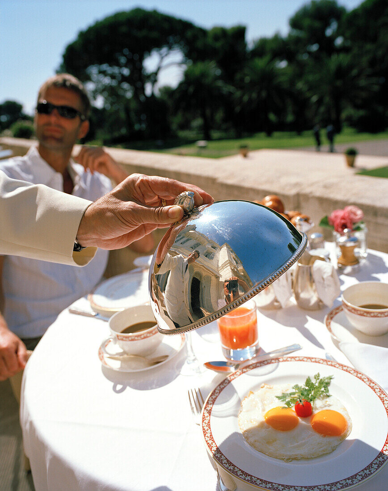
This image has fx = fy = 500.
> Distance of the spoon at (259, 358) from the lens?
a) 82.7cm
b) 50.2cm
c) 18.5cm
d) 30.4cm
a
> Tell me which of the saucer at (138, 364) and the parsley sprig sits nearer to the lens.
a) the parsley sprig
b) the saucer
a
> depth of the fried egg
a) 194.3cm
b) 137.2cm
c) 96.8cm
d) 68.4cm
d
